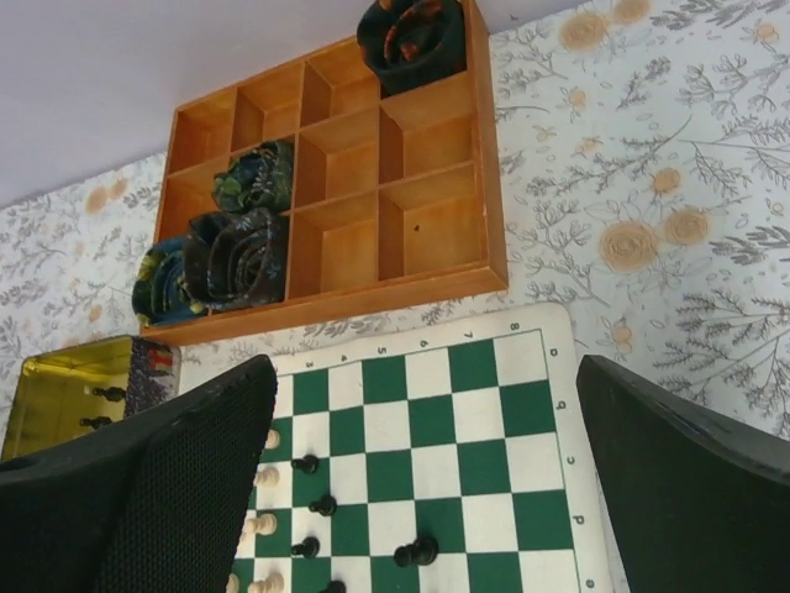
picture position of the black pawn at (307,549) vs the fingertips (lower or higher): lower
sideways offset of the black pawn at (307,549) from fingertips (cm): left 9
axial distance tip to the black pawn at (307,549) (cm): 3
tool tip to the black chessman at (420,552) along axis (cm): 2
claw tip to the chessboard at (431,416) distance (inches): 10
